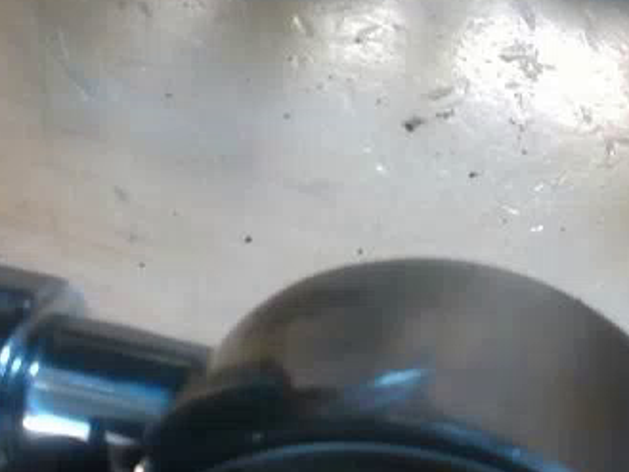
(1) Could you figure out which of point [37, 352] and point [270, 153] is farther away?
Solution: point [270, 153]
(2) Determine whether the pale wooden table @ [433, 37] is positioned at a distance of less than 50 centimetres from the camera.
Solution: yes
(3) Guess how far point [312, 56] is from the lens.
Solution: 25.1 centimetres
